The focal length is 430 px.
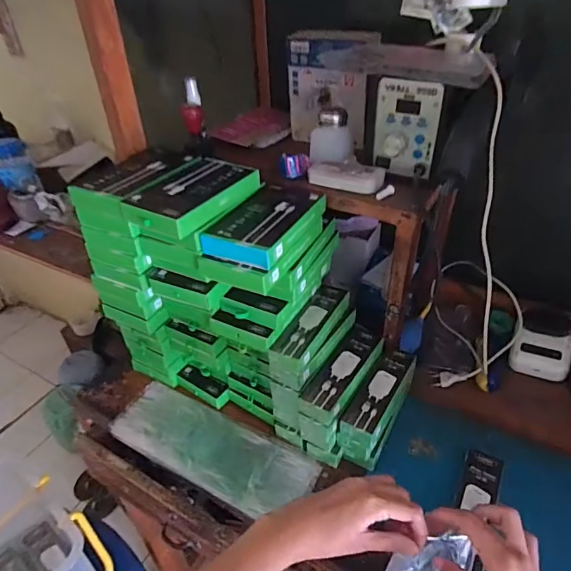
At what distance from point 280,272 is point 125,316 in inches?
10.78

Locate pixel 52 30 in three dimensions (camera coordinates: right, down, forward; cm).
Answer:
(-63.2, -69.0, 116.6)

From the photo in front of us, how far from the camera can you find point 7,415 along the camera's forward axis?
60.62 inches

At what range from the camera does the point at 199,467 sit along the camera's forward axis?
22.74 inches

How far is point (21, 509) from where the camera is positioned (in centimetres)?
73.5

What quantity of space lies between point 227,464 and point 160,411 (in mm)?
141

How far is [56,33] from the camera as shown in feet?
3.840

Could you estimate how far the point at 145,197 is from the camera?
516mm

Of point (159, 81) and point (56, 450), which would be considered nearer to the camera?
point (159, 81)

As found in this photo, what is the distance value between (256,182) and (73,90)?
965 mm

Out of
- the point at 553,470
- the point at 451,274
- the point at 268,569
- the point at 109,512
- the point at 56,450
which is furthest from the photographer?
the point at 56,450

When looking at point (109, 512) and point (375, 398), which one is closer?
point (375, 398)

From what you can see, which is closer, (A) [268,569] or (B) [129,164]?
(A) [268,569]

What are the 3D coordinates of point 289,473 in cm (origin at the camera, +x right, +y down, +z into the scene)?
(0.6, 24.9, 56.9)

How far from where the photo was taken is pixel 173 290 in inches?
21.43

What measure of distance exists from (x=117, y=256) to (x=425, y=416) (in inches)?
19.51

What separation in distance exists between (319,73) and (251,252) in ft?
1.133

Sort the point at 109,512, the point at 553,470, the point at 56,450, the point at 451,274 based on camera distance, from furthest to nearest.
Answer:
the point at 56,450, the point at 109,512, the point at 451,274, the point at 553,470

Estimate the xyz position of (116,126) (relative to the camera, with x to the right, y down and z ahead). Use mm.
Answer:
(-233, -220, 593)

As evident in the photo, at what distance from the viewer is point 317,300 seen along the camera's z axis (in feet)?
2.056

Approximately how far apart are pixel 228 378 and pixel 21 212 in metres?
0.830

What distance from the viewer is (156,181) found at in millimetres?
537

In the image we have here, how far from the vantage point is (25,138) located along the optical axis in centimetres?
121.2
